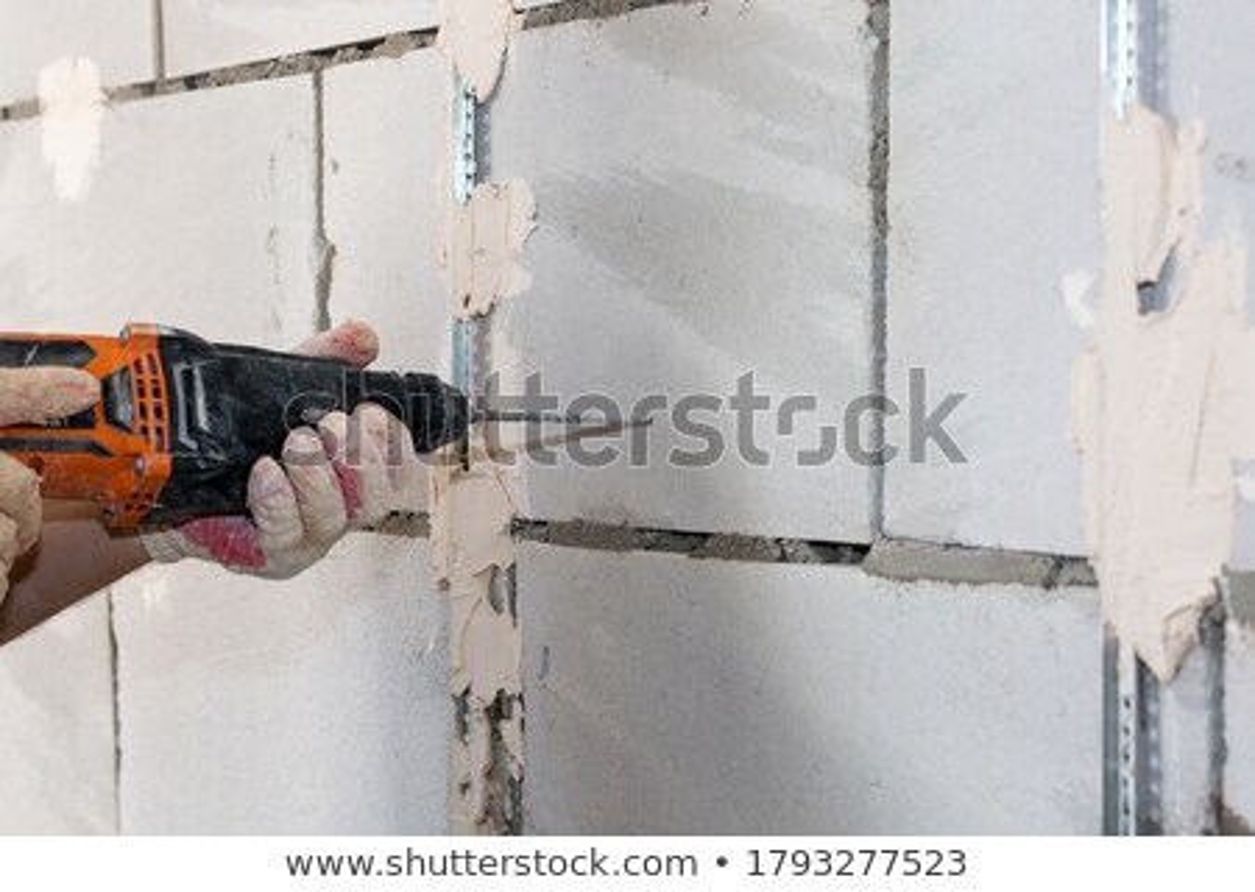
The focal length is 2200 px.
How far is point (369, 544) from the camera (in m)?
1.49
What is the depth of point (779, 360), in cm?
126.1
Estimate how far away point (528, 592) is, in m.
1.41
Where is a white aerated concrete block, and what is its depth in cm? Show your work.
Position in the image: (804, 703)
Edges: (525, 681), (1100, 720)
Apparent span = √((1100 - 525)² + (720 - 681)²) = 576 px
Actual span ≈ 33.2 cm
Distance = focal length × actual span / apparent span = 2200 × 33.2 / 576 = 126.8 cm
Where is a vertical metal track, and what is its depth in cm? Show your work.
Position in the image: (472, 386)
Edges: (455, 73), (500, 832)
Apparent span = √((500 - 455)² + (832 - 73)²) = 760 px
Actual span ≈ 49.0 cm
Distance = focal length × actual span / apparent span = 2200 × 49.0 / 760 = 141.8 cm
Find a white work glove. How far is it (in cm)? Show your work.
Position in the image: (308, 486)
Edges: (221, 564), (389, 413)
Apparent span = √((389 - 221)² + (564 - 413)²) = 226 px
Actual span ≈ 12.8 cm
Distance = focal length × actual span / apparent span = 2200 × 12.8 / 226 = 124.6 cm
